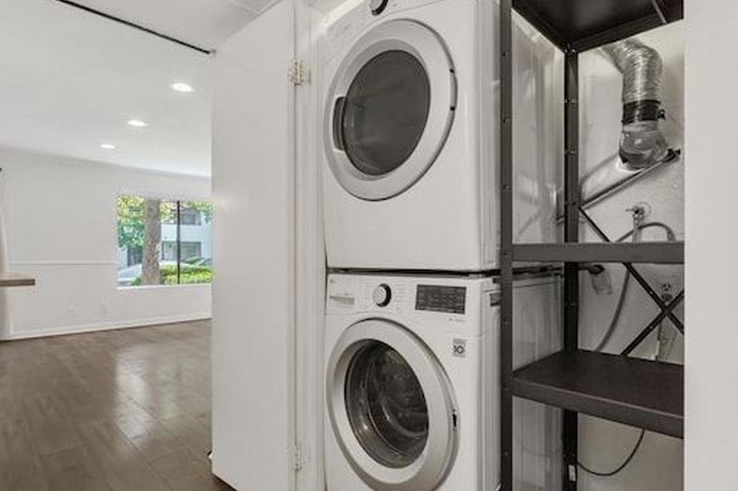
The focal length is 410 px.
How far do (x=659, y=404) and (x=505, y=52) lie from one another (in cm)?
98

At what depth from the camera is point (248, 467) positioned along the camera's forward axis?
166cm

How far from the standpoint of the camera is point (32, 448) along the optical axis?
2179 millimetres

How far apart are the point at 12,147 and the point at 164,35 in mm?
4091

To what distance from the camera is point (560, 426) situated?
150 cm

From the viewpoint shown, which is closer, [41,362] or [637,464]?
[637,464]

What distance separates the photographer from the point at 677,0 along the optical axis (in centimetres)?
126

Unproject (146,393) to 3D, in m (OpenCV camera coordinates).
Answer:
(-1.66, 1.11, 3.05)

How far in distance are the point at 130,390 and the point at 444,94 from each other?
10.6ft

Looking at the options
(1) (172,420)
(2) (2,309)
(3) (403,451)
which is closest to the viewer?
(3) (403,451)

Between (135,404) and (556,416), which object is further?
(135,404)

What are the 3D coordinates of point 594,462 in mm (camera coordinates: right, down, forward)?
(842, 812, 1477)

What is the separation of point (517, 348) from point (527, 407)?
0.22 m

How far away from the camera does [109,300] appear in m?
5.81

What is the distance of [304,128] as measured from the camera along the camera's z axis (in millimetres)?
1555

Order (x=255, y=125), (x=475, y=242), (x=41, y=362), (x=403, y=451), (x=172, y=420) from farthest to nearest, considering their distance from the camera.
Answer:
(x=41, y=362) → (x=172, y=420) → (x=255, y=125) → (x=403, y=451) → (x=475, y=242)

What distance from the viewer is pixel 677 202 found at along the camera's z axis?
1330mm

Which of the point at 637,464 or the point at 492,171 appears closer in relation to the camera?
the point at 492,171

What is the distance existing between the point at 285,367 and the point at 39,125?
13.3 feet

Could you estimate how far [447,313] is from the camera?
1150 millimetres

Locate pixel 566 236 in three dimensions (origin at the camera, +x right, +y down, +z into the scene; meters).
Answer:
(0.77, -0.03, 1.56)

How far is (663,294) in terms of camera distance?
134cm

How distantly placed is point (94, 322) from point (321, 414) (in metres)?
5.49
